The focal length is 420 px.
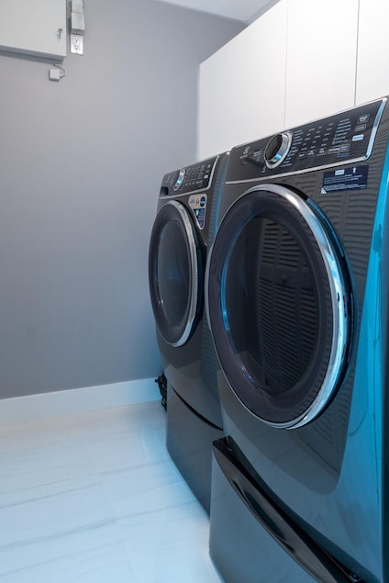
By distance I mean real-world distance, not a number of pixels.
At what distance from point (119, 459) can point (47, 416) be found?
25.1 inches

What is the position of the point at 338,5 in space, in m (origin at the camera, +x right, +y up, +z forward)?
(0.51, 1.02, 1.42)

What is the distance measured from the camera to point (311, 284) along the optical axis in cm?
87

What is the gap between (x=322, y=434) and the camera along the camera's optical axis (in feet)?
2.85

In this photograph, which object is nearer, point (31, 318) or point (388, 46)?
point (388, 46)

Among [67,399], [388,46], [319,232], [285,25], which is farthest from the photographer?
[67,399]

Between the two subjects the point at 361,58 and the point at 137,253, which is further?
the point at 137,253

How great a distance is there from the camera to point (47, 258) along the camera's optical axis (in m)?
2.43

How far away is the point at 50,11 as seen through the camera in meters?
2.14

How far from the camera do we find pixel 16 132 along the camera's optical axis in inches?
89.4

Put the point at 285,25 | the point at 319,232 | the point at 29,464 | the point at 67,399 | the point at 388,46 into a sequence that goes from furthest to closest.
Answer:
the point at 67,399 > the point at 29,464 > the point at 285,25 > the point at 388,46 > the point at 319,232

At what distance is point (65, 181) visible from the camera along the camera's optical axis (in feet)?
7.89

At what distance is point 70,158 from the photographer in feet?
7.86

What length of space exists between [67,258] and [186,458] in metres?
1.29

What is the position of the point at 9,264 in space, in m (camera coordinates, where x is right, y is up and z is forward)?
(-1.01, 0.15, 2.36)

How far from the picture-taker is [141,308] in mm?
2664

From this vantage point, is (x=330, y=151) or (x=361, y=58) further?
(x=361, y=58)

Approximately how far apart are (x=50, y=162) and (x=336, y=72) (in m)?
1.60

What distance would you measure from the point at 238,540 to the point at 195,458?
0.52 metres

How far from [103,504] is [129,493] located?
0.12 m

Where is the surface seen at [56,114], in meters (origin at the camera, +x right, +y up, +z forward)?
(-0.77, 0.99, 2.33)

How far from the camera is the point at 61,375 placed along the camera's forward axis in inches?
100

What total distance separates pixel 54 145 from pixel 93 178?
0.88 feet
